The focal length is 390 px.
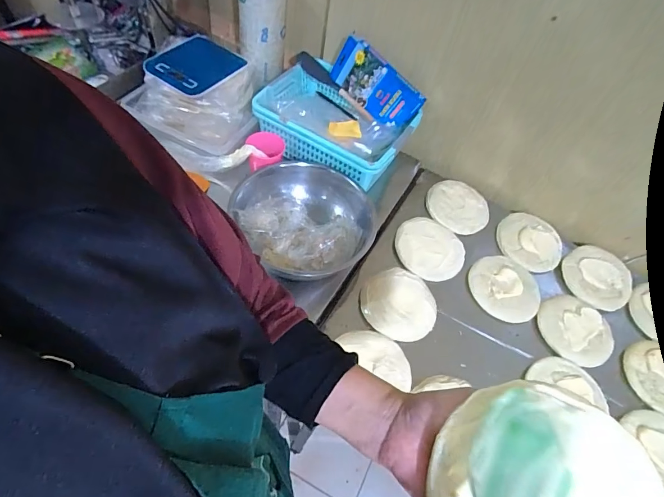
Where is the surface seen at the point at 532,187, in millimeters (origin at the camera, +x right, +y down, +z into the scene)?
(449, -138, 872)

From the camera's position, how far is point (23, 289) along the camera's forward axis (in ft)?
0.454

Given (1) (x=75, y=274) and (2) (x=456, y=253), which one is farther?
(2) (x=456, y=253)

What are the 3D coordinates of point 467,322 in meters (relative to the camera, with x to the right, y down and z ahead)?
(0.258, 0.141, 0.741)

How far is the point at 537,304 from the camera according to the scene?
0.779 meters

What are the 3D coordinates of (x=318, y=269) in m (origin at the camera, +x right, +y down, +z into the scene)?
(-0.023, 0.037, 0.682)

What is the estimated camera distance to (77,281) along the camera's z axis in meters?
0.156

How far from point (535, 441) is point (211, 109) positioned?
2.475ft

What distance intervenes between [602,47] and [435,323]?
54.2cm

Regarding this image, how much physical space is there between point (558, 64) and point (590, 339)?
510 millimetres

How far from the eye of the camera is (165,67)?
755 mm

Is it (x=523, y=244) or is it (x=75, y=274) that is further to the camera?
(x=523, y=244)

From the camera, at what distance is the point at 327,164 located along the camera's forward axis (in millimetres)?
798

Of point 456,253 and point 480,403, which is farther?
point 456,253

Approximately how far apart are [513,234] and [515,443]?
0.699 meters

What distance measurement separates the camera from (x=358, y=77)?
0.853 m

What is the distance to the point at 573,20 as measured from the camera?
0.631 meters

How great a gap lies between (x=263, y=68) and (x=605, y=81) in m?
0.684

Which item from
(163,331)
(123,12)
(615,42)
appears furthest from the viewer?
(123,12)

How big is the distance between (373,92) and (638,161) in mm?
539

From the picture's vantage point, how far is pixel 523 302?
2.532ft

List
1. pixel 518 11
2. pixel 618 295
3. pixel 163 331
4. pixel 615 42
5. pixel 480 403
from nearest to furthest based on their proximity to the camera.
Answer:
pixel 163 331 < pixel 480 403 < pixel 615 42 < pixel 518 11 < pixel 618 295

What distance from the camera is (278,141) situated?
786 mm
